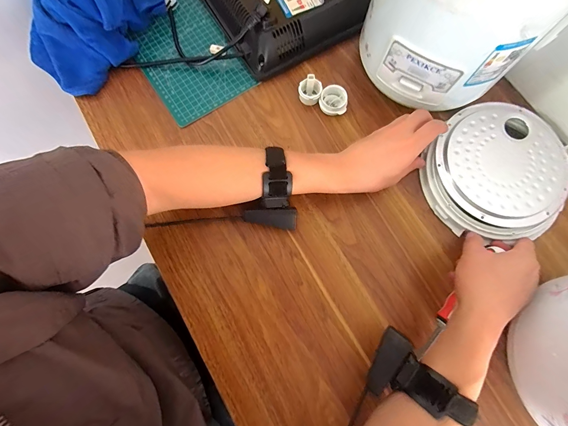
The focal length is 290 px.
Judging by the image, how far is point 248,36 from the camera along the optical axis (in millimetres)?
438

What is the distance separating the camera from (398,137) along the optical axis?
0.360 meters

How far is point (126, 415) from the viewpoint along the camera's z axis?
25.7 cm

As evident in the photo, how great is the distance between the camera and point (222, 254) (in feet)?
1.292

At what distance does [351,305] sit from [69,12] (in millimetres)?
555

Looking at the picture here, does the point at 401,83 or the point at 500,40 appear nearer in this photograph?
the point at 500,40

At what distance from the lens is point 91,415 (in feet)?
0.758

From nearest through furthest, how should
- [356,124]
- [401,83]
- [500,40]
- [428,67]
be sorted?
[500,40] → [428,67] → [401,83] → [356,124]

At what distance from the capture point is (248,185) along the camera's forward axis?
34.0 cm

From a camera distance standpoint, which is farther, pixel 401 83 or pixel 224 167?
pixel 401 83

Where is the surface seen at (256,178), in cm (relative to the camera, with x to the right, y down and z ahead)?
(-3.2, -4.0, 33.8)

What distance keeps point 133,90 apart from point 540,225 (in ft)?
2.045

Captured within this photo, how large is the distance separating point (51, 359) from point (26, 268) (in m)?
0.068

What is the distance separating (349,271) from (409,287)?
0.080 metres

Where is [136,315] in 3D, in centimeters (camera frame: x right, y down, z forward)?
(-21.9, 15.2, 43.1)

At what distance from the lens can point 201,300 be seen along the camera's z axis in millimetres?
378

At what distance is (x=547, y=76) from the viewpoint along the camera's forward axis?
0.418m

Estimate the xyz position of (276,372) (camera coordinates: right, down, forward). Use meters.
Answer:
(-0.010, 0.198, 0.360)

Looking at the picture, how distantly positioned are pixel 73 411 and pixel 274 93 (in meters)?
0.438

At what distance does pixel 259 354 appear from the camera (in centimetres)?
36.4

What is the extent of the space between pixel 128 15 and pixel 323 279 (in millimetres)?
495

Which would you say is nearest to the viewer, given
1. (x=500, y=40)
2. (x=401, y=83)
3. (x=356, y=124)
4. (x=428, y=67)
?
(x=500, y=40)
